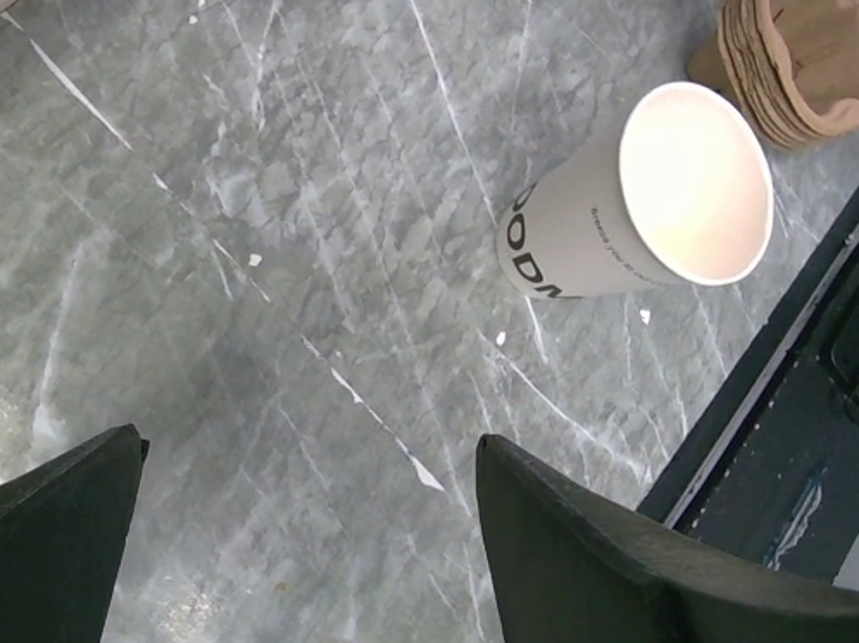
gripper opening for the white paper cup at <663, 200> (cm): 7.4
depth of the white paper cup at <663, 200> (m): 0.309
